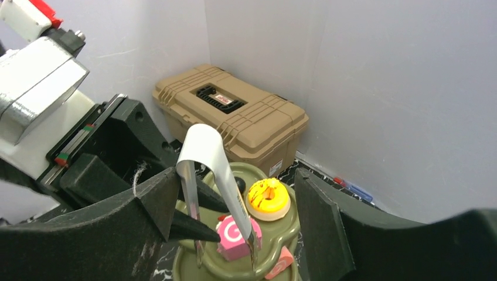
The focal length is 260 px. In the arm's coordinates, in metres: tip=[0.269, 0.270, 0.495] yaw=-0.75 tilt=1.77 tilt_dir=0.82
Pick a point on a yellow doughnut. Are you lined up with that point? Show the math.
Yellow doughnut: pixel (268, 201)
Going straight down, the gripper lands at: (235, 177)
Error right in the picture ≈ 0.035 m
Error up in the picture ≈ 0.136 m (measured in the arm's xy plane; from this camera angle, the point appears below the landing spot)
Picture right, in the arm's axes = (cos(yaw), sin(yaw)) = (cos(-0.75), sin(-0.75)) = (0.732, -0.682)
Picture up, in the arm's axes = (-sin(yaw), cos(yaw)) = (0.682, 0.732)
Move = error right × picture right + error up × picture up = 0.035 × (0.732, -0.682) + 0.136 × (0.682, 0.732) = (0.118, 0.076) m
New position = tip + move = (0.269, 0.270) + (0.118, 0.076) = (0.387, 0.346) m
Length of the move = √(0.118² + 0.076²) = 0.140 m
Lined up (within 0.02 m)? 0.140 ≥ 0.02, so no
